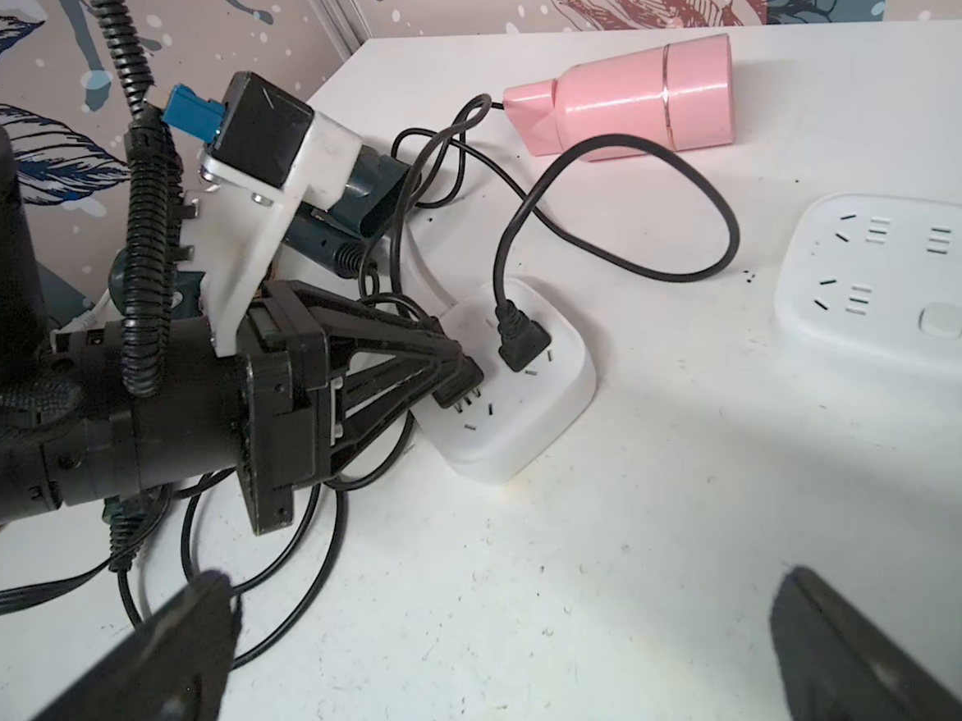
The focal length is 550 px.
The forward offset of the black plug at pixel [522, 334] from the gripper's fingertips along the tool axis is 19.5cm.
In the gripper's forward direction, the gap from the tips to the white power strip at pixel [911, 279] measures 17.0cm.
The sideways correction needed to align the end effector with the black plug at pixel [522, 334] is 0.7cm to the right.
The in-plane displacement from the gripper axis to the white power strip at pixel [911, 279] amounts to 18.7cm to the right and 2.6cm down.
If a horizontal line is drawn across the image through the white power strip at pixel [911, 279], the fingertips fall below it.
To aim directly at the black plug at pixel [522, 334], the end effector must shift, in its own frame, down.
